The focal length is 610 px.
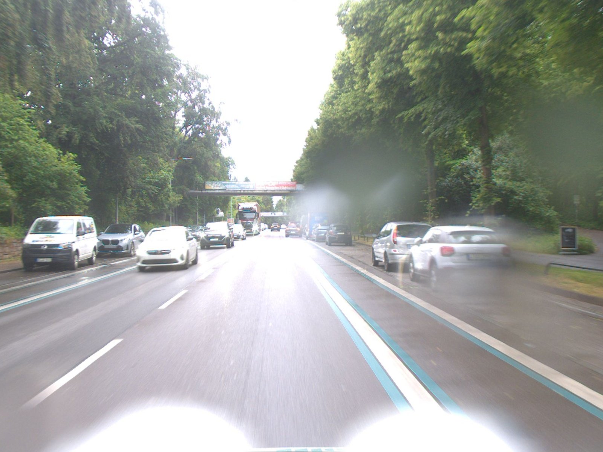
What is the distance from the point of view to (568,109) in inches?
1438

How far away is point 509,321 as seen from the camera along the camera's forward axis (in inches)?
387

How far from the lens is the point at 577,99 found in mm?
36238

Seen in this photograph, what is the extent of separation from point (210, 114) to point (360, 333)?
62.3m

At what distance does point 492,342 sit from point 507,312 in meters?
3.09

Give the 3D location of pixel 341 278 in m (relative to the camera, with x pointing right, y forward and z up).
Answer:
(1.15, 17.50, -1.43)

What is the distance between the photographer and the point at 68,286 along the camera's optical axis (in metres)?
16.6

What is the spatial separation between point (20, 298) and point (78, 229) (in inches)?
384

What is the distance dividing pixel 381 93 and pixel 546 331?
13640 millimetres

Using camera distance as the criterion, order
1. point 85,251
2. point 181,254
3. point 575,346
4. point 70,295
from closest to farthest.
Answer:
point 575,346, point 70,295, point 181,254, point 85,251

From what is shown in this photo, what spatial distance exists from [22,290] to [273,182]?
5896 centimetres

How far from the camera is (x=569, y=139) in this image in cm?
3626

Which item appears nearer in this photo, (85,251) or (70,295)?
(70,295)

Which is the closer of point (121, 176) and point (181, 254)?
point (181, 254)

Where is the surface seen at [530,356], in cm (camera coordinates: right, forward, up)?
(272, 729, -148)

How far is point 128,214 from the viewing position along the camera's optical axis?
47.2 m

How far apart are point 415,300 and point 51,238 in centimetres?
1518

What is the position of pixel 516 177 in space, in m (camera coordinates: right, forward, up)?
(12.15, 34.52, 2.59)

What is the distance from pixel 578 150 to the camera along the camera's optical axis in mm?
36265

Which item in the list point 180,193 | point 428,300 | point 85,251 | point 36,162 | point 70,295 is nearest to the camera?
point 428,300

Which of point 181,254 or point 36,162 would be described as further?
point 36,162

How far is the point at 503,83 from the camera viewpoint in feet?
61.4

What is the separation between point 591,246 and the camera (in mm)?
26365
